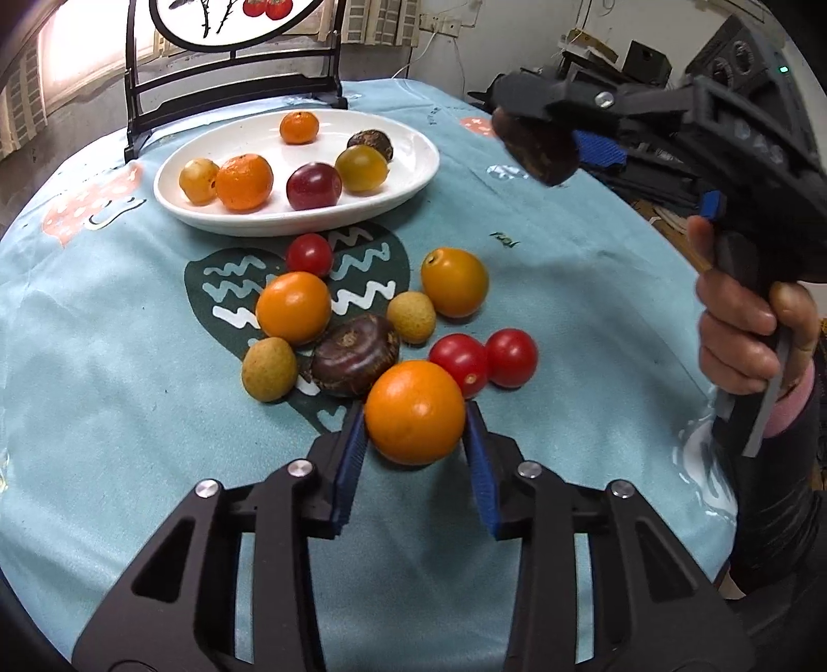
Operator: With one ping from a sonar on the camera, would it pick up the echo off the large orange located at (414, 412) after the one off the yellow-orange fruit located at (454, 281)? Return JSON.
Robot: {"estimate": "no"}
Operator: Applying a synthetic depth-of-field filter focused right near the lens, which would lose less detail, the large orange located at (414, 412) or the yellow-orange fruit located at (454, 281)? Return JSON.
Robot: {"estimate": "the large orange"}
